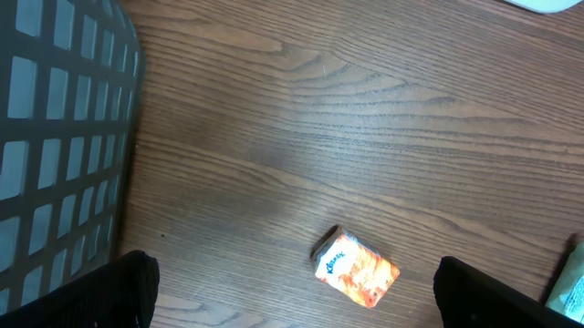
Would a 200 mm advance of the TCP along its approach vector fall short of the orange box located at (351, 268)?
No.
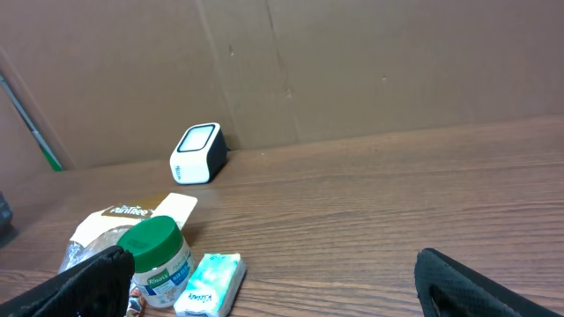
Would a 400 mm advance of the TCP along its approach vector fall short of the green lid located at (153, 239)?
No.
